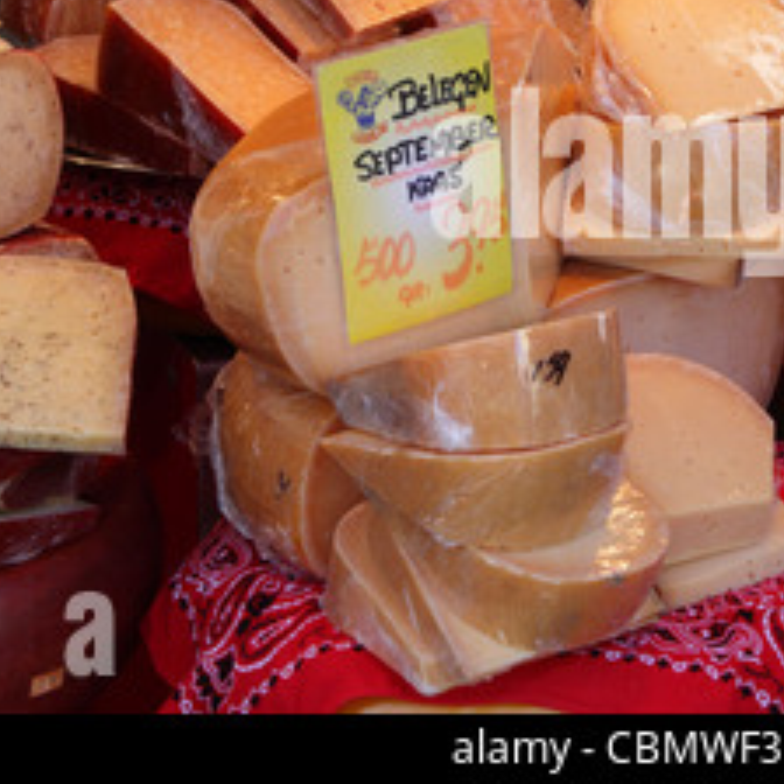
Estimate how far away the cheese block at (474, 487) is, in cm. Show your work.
Opposite edges: (325, 452), (623, 451)
Real span: about 27.3 cm
Apparent span = sqrt((623 - 325)^2 + (452 - 451)^2) = 298 px
Focal length: about 1830 px
Depth = focal length * real span / apparent span = 1830 * 27.3 / 298 = 167.6 cm
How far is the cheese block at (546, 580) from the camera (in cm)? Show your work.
Opposite edges: (407, 558), (666, 524)
Real span: about 23.7 cm
Apparent span = sqrt((666 - 407)^2 + (558 - 524)^2) = 261 px
Depth = focal length * real span / apparent span = 1830 * 23.7 / 261 = 166.2 cm
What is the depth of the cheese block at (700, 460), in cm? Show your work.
Opposite edges: (676, 356), (676, 565)
Real span: about 21.3 cm
Apparent span = 565 - 356 = 209 px
Depth = focal length * real span / apparent span = 1830 * 21.3 / 209 = 186.5 cm
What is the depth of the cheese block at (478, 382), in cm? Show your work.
Opposite edges: (339, 418), (624, 351)
Real span: about 26.8 cm
Apparent span = sqrt((624 - 339)^2 + (418 - 351)^2) = 293 px
Depth = focal length * real span / apparent span = 1830 * 26.8 / 293 = 167.4 cm
